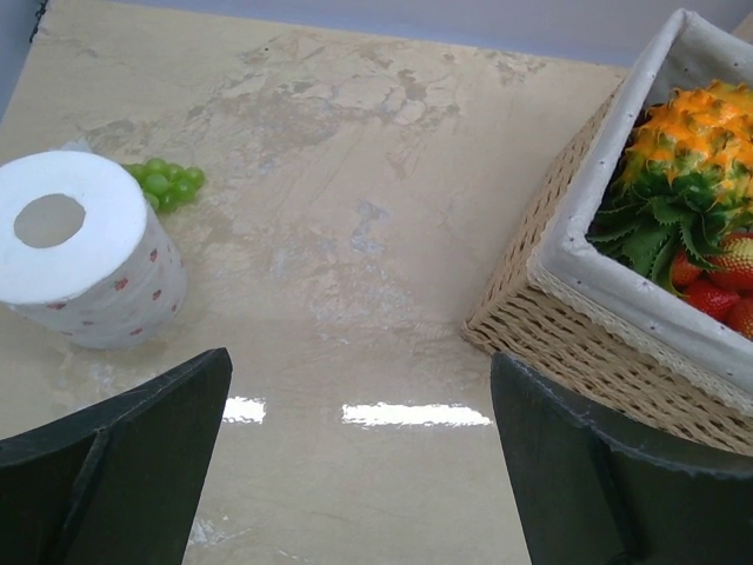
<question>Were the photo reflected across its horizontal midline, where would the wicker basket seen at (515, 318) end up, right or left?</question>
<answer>Right.</answer>
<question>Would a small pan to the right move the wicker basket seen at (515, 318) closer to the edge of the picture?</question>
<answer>No.</answer>
